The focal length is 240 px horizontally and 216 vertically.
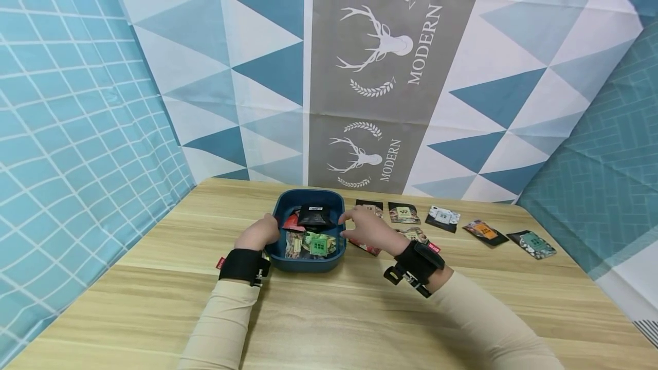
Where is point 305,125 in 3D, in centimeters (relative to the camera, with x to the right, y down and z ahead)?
(-7.6, -17.2, 62.5)

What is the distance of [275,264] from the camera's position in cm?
49.0

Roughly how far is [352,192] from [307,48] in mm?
444

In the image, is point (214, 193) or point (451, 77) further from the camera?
point (214, 193)

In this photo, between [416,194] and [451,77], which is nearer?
[451,77]

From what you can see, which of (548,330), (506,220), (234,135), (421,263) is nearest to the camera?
(421,263)

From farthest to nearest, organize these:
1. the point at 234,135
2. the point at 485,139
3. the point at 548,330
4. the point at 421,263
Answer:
the point at 234,135
the point at 485,139
the point at 548,330
the point at 421,263

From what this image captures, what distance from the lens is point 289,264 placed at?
481mm

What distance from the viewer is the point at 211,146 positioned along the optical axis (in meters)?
0.795

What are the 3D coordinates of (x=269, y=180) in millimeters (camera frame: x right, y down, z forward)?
(-207, -13, 757)

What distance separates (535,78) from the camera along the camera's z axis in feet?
1.636

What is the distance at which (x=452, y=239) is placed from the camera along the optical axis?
0.588 meters

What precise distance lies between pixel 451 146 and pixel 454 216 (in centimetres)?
21.6

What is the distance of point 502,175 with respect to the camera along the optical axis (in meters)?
0.667

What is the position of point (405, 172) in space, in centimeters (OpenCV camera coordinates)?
(20.8, -3.8, 70.0)

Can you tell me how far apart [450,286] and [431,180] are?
42.0 cm

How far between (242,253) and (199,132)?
44.7 centimetres

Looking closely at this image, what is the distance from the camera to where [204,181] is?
0.738m

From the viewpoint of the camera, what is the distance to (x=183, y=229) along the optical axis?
0.559 metres

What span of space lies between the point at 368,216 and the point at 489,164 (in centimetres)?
43.9

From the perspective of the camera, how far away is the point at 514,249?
57.7 cm

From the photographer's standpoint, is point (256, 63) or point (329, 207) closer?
point (256, 63)

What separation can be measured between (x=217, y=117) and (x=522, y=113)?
0.735m
